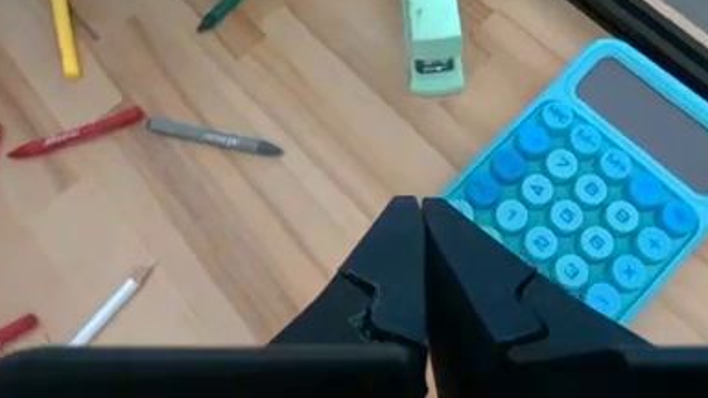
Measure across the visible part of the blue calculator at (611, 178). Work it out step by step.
True size ≈ 10.8 cm
Edges: (529, 107), (691, 249)
Size in pixels = sqrt((691 - 529)^2 + (249 - 107)^2) = 215 px
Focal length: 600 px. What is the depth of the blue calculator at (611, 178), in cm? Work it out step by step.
Depth = focal length * true size / size in pixels = 600 * 10.8 / 215 = 30.1 cm
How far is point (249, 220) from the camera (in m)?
0.348
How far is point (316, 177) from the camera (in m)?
0.354
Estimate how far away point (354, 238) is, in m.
0.338
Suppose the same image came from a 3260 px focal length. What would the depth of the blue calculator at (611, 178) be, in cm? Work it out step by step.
Depth = focal length * true size / size in pixels = 3260 * 10.8 / 215 = 163.8 cm
